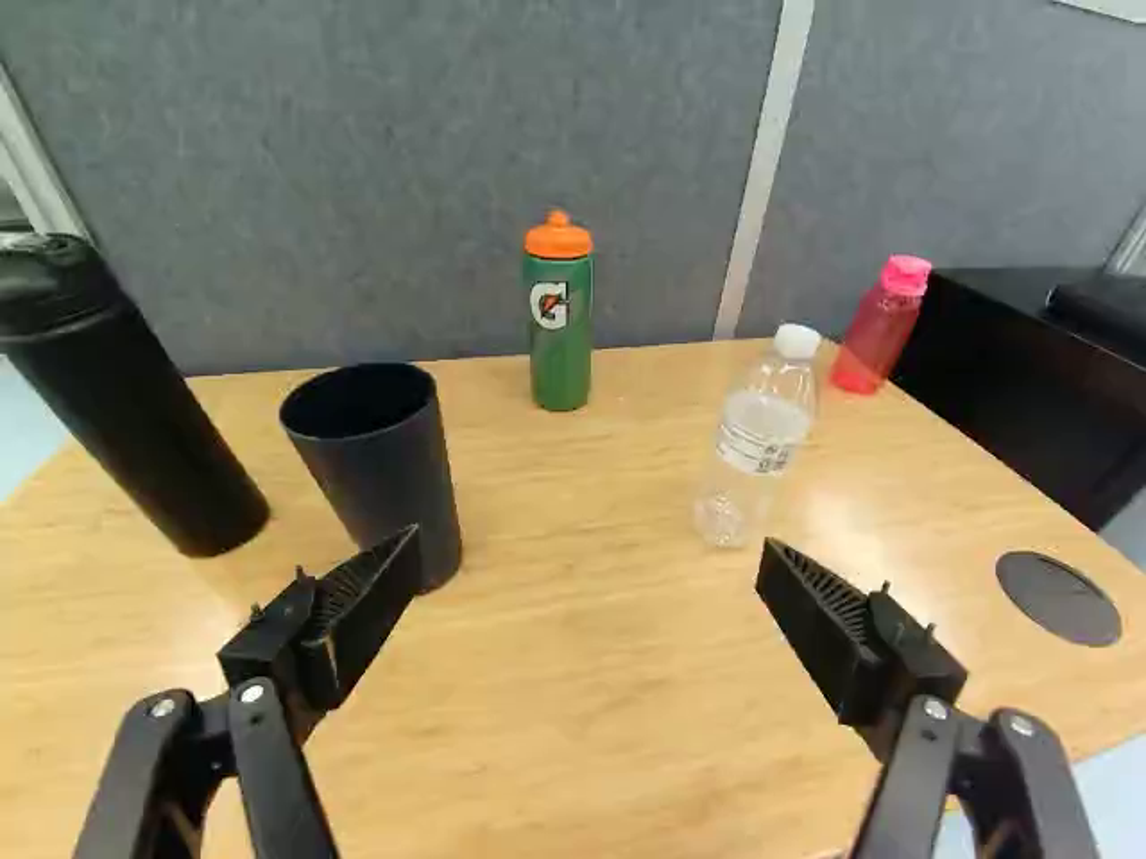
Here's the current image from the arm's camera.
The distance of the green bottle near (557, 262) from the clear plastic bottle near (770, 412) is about 0.262 m.
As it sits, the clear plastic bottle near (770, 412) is 0.191 m tall.
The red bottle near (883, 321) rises 0.170 m from the table.
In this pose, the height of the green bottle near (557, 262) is 0.205 m.
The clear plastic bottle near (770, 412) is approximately 0.057 m in width.
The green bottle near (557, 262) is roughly 0.067 m across.
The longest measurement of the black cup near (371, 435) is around 0.178 m.
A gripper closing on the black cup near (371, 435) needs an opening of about 0.076 m.
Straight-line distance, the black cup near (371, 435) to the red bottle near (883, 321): 0.591 m.
